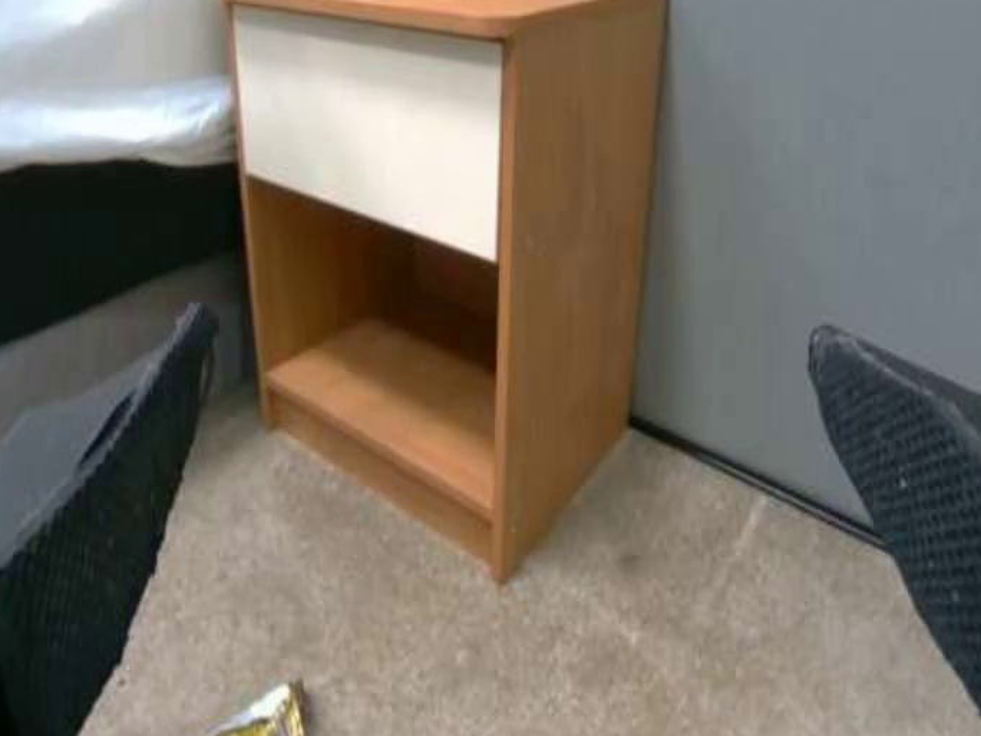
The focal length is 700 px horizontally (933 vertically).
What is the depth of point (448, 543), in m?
0.783
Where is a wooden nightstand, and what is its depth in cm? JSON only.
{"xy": [443, 139], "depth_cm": 61.2}
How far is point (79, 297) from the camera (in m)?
0.770
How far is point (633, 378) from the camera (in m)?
0.917
